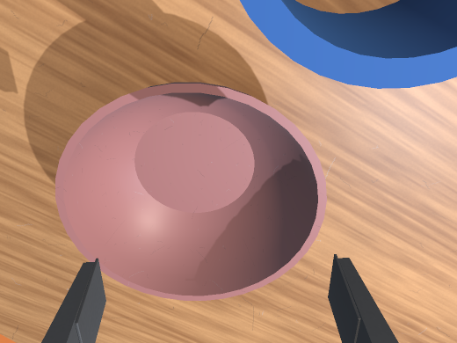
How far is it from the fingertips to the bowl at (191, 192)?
72 millimetres
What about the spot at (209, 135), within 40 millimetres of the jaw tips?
No
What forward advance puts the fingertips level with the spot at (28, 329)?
77 millimetres
